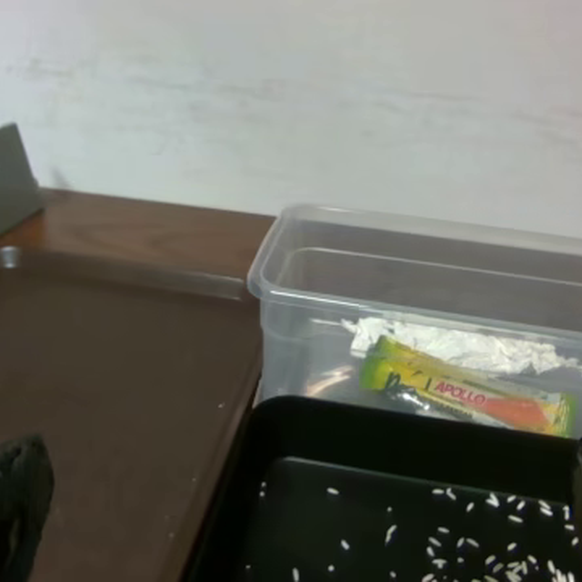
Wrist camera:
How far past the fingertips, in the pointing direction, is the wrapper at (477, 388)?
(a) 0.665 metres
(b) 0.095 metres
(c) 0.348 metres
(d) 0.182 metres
(d) 0.182 metres
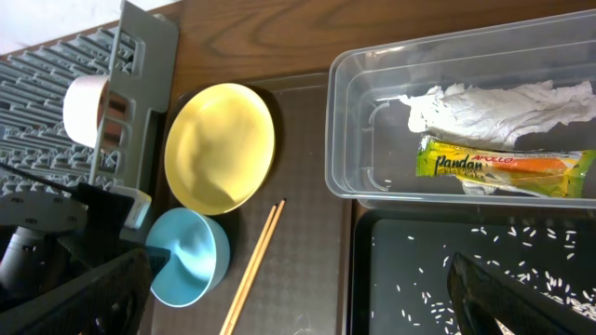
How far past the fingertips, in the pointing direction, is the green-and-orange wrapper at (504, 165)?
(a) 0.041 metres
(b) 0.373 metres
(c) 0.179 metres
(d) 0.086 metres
(c) 0.179 metres
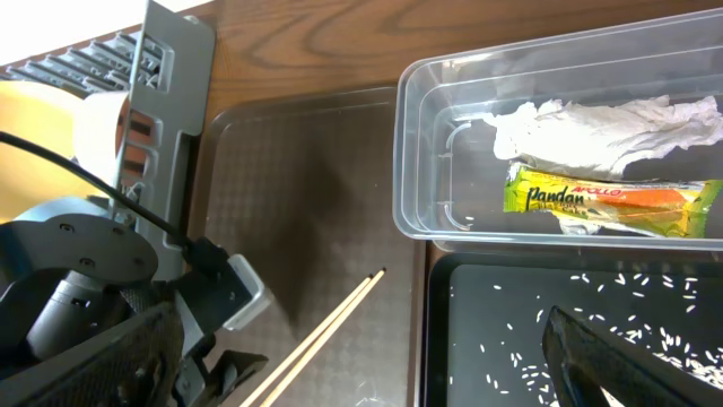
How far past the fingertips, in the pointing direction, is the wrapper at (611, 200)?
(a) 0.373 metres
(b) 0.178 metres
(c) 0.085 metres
(b) 0.178 metres
